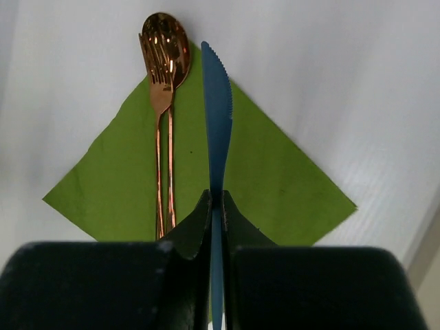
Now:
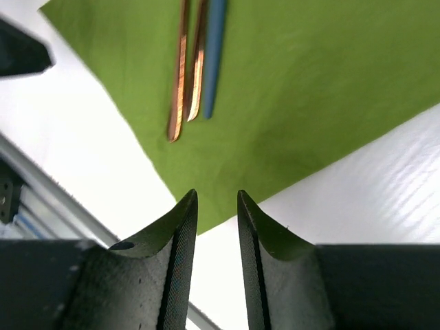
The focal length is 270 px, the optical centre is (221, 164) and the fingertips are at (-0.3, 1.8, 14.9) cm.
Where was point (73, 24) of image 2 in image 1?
[70, 203]
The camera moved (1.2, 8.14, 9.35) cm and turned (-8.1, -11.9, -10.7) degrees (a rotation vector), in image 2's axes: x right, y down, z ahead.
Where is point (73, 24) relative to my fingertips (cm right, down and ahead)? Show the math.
Same point in image 1: (70, 203)
Lens distortion: small
Without the rotation = (70, 203) rotated by (8.1, 11.9, 10.7) degrees = (136, 142)
Parallax in y = 142 − 24 = 118 px
Pixels from centre = 142 − 164 = -22 px
Depth = (focal length × move down − pixels from centre × move ahead) ÷ parallax = (270 × 8.14 − (-22) × 9.35) ÷ 118 = (2197.8 − (-205.7)) ÷ 118 = 2403.5 ÷ 118 = 20.4 cm
Right of the camera ≈ -11.3 cm
Down from the camera ≈ -10.7 cm
Offset = (right, down, depth) − fingertips = (-11.3, -10.7, 20.4) − (-0.3, 1.8, 14.9) = (-11.0, -12.5, 5.5) cm
Between the fingers? no
